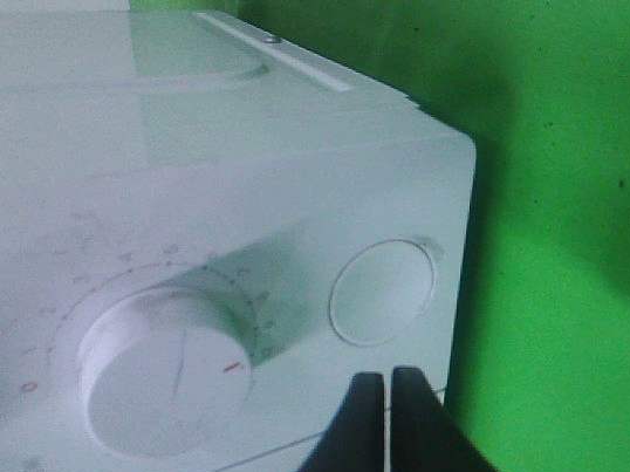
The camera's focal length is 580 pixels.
The round button appears at a camera distance of 0.17 m.
The width of the round button is 0.03 m.
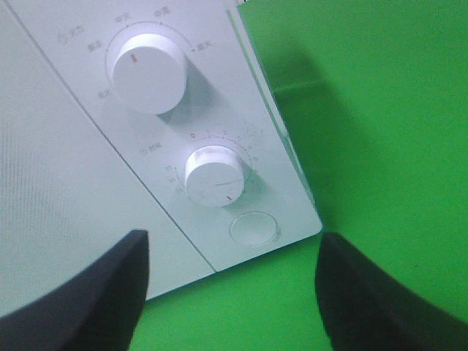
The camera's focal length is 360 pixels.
The round button appears at a camera distance of 0.26 m.
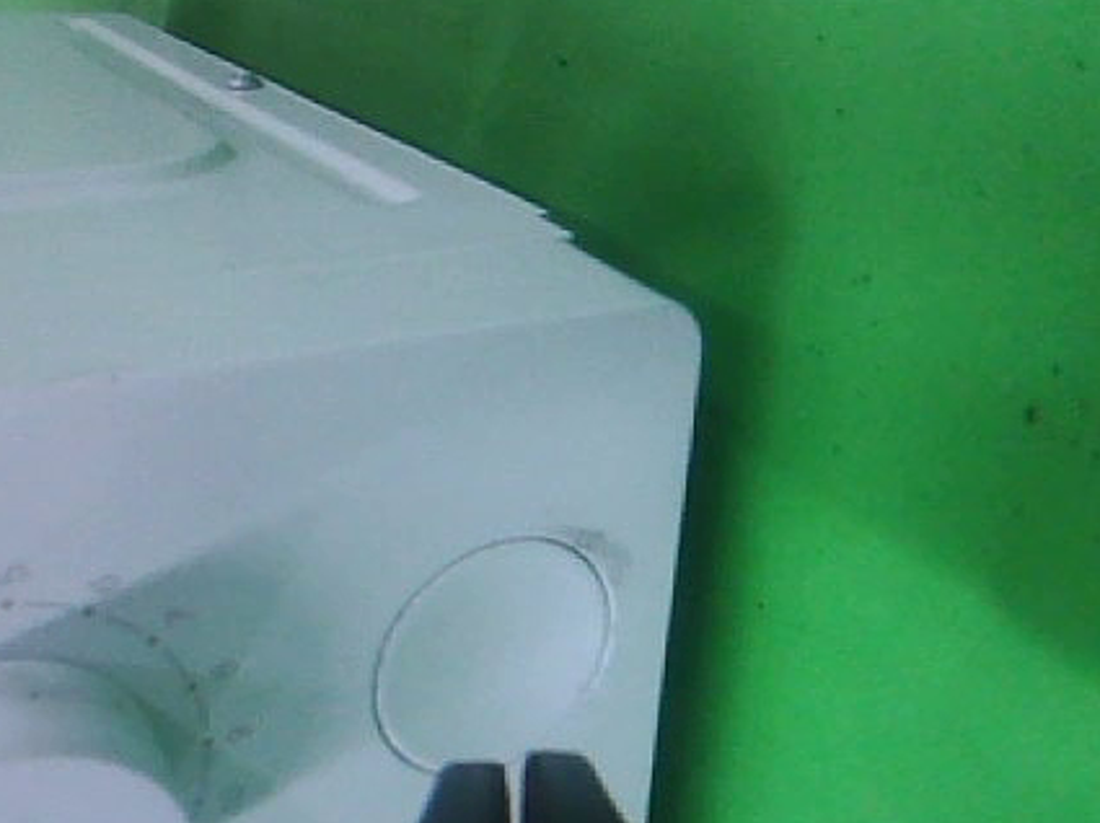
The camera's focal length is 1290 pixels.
The round button appears at a camera distance of 0.16 m.
